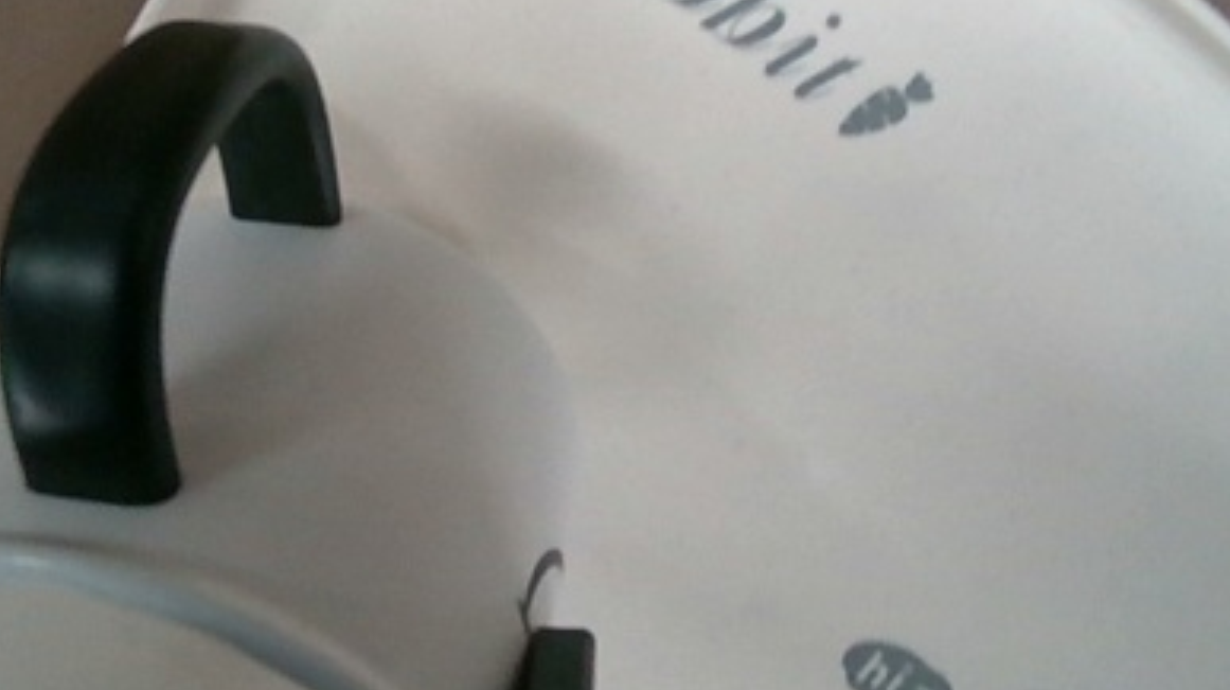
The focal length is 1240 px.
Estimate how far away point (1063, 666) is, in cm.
26.7
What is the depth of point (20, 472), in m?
0.12
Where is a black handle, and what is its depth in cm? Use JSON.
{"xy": [144, 249], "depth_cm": 11.5}
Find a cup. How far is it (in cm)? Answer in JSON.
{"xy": [208, 554], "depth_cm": 11.9}
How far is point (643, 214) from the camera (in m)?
0.22
